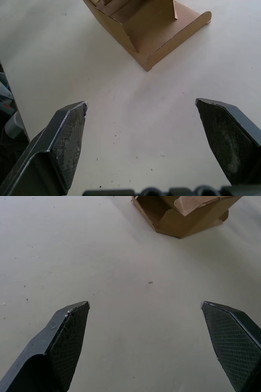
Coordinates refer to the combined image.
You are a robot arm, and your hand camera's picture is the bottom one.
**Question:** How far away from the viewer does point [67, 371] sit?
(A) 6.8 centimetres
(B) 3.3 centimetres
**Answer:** (A) 6.8 centimetres

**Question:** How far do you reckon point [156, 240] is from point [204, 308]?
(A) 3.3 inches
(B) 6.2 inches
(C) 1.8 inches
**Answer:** (B) 6.2 inches

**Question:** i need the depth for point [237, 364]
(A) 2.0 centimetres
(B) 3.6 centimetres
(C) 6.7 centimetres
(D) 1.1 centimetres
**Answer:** (C) 6.7 centimetres

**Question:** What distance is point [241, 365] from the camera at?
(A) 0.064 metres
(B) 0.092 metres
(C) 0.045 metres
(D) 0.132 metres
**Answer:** (A) 0.064 metres

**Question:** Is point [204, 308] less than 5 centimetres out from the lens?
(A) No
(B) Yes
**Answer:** (A) No

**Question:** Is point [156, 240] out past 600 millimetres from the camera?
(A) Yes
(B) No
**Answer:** (B) No

